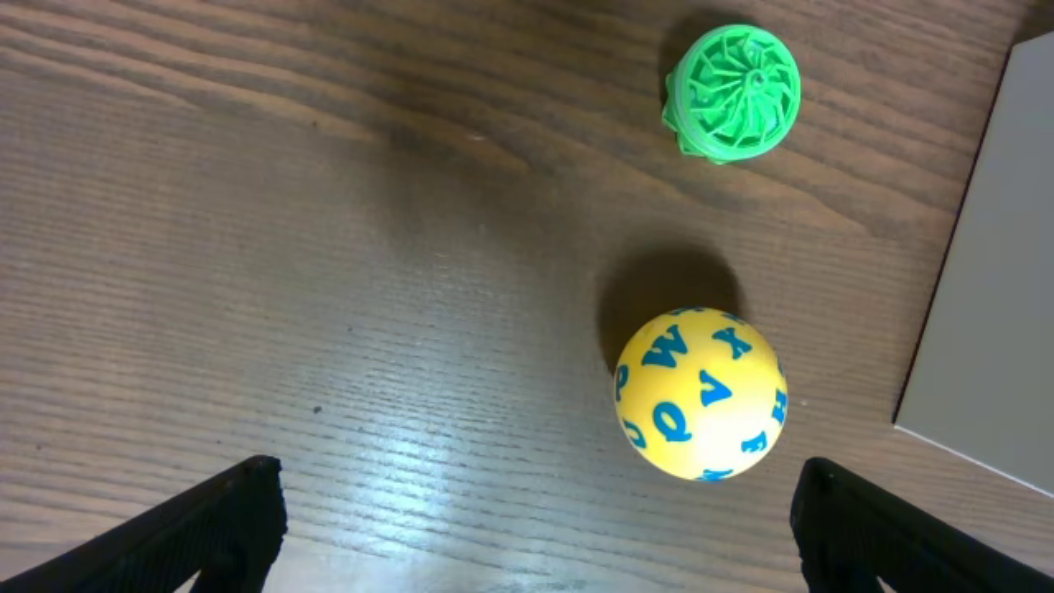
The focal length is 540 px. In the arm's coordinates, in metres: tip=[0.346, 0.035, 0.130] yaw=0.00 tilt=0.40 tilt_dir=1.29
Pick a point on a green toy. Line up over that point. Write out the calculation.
Green toy: at (733, 83)
Going straight down, the gripper lands at: (491, 352)
Gap right in the image ≈ 0.091 m
Gap up in the image ≈ 0.110 m
Image right, in the arm's axes = (cos(yaw), sin(yaw)) = (cos(0.00), sin(0.00)) = (1.000, 0.000)
Image up, in the arm's axes = (-sin(yaw), cos(yaw)) = (0.000, 1.000)
Move = gap right * image right + gap up * image up = 0.091 * (1.000, 0.000) + 0.110 * (0.000, 1.000) = (0.091, 0.110) m
Target = tip + move = (0.346, 0.035) + (0.091, 0.110) = (0.437, 0.145) m
Length of the move = sqrt(0.091^2 + 0.110^2) = 0.143 m
Lined up to begin with (within 0.02 m)? 0.143 >= 0.02, so no
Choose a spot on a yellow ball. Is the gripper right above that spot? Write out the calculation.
Yellow ball: at (700, 384)
Going straight down, the gripper lands at: (491, 352)
Gap right in the image ≈ 0.069 m
Gap up in the image ≈ -0.001 m
Image right, in the arm's axes = (cos(yaw), sin(yaw)) = (cos(0.00), sin(0.00)) = (1.000, 0.000)
Image up, in the arm's axes = (-sin(yaw), cos(yaw)) = (0.000, 1.000)
Move = gap right * image right + gap up * image up = 0.069 * (1.000, 0.000) + (-0.001) * (0.000, 1.000) = (0.069, -0.001) m
Target = tip + move = (0.346, 0.035) + (0.069, -0.001) = (0.415, 0.034) m
Length of the move = sqrt(0.069^2 + (-0.001)^2) = 0.069 m
Lined up (within 0.02 m)? 0.069 >= 0.02, so no
